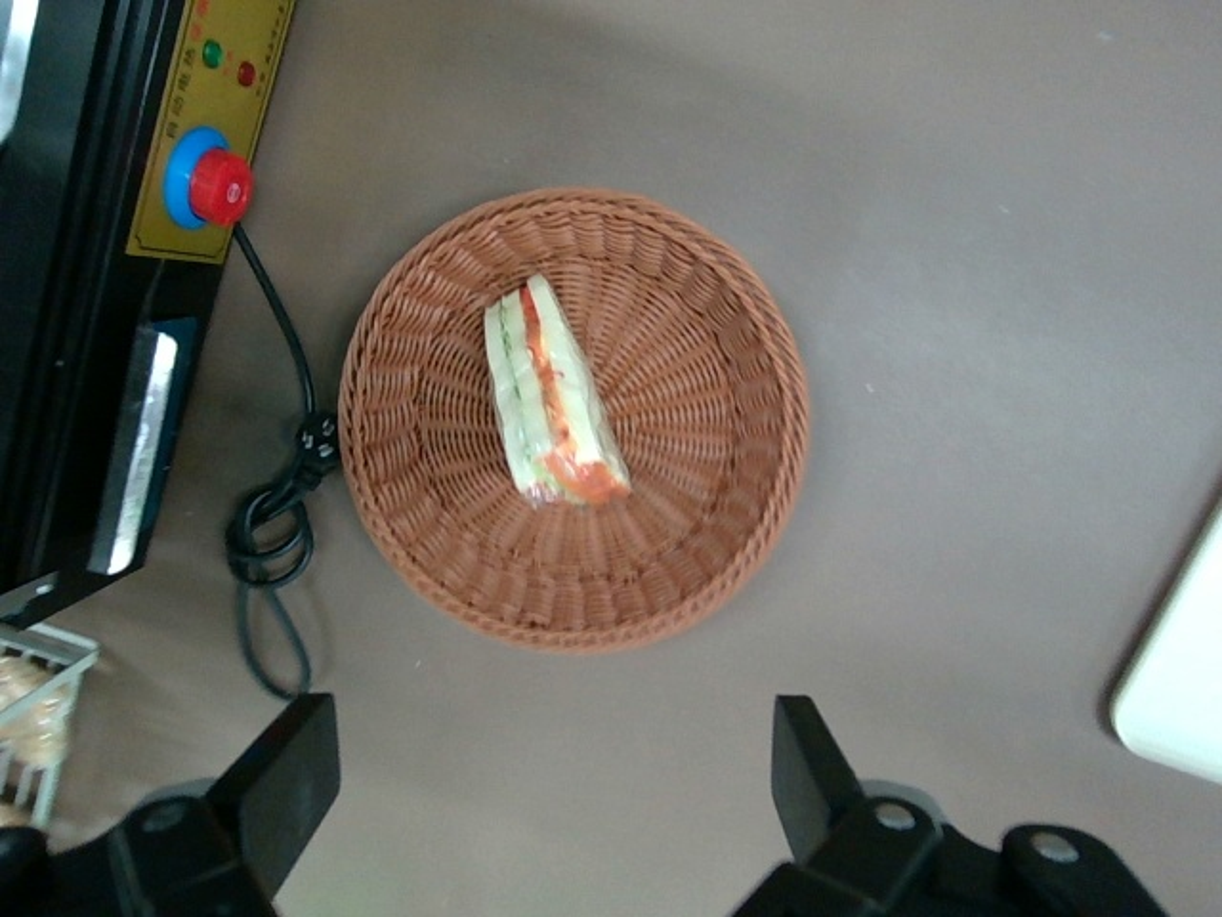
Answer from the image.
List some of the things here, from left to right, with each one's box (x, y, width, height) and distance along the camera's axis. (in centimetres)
- white plastic basket: [0, 625, 99, 204]; 54.5 cm
- black machine: [0, 0, 292, 627]; 35.5 cm
- brown wicker basket: [340, 189, 468, 462]; 48.9 cm
- wrapped sandwich: [485, 275, 145, 231]; 39.2 cm
- white rectangular object: [1113, 504, 109, 279]; 54.5 cm

